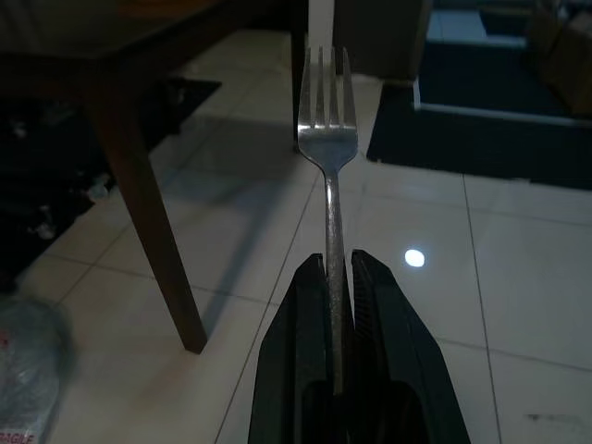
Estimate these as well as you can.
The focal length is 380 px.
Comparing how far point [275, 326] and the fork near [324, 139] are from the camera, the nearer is point [275, 326].
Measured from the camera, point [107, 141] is 49.7 cm away.
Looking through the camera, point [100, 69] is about 43.3 cm away.
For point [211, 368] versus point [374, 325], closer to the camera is point [374, 325].
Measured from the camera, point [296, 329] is 7.5 cm away.
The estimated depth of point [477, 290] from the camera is 101.3 cm.
